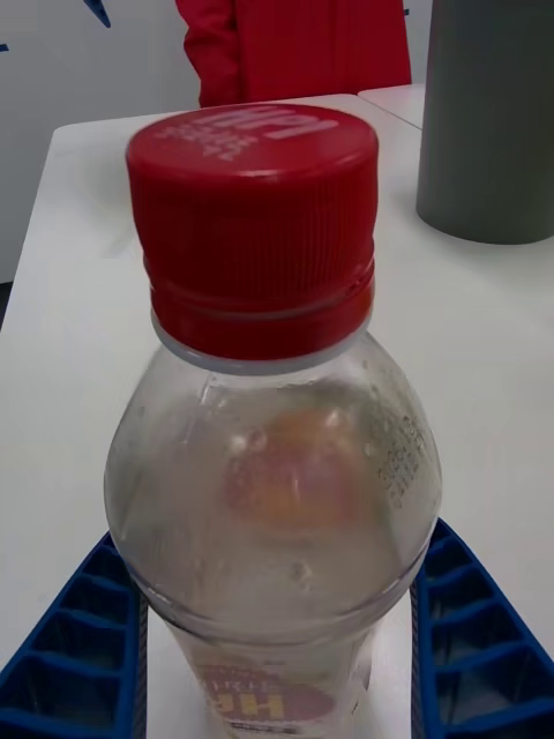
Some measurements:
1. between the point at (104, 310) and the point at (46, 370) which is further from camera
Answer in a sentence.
Of the point at (104, 310) and the point at (46, 370), the more distant from the viewpoint is the point at (104, 310).
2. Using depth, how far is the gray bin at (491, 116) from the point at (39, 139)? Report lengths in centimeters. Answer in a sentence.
The vector from the gray bin at (491, 116) to the point at (39, 139) has a length of 159.9 cm.
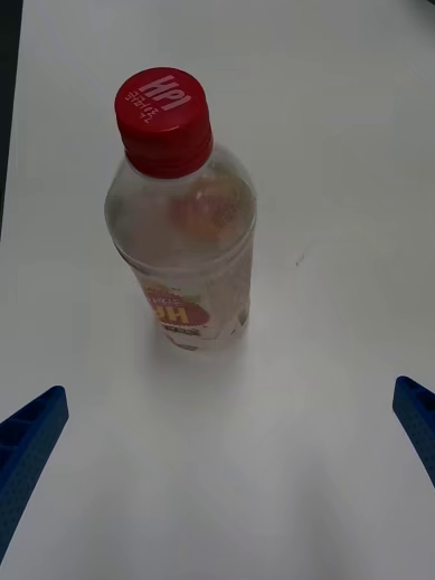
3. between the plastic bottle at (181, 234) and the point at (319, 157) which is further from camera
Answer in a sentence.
Of the plastic bottle at (181, 234) and the point at (319, 157), the more distant from the viewpoint is the point at (319, 157).
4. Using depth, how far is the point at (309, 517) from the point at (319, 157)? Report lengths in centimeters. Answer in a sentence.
The vector from the point at (309, 517) to the point at (319, 157) has a length of 28.2 cm.
